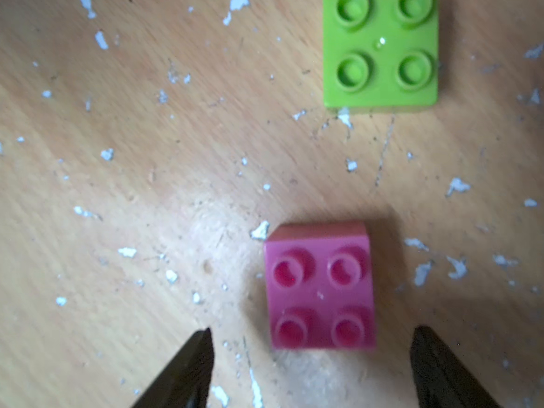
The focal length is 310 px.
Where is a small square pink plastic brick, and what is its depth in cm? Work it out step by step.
Location: (318, 269)
Edges: (267, 289), (372, 284)
Apparent span = sqrt((372 - 267)^2 + (289 - 284)^2) = 105 px
Actual span ≈ 3.1 cm
Distance from the camera = focal length * actual span / apparent span = 310 * 3.1 / 105 = 9.2 cm
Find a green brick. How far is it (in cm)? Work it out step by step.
Location: (380, 19)
Edges: (323, 45), (437, 43)
Apparent span = sqrt((437 - 323)^2 + (45 - 43)^2) = 114 px
Actual span ≈ 3.2 cm
Distance from the camera = focal length * actual span / apparent span = 310 * 3.2 / 114 = 8.7 cm
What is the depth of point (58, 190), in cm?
12.3
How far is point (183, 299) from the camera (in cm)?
11.8
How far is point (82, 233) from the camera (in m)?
0.122
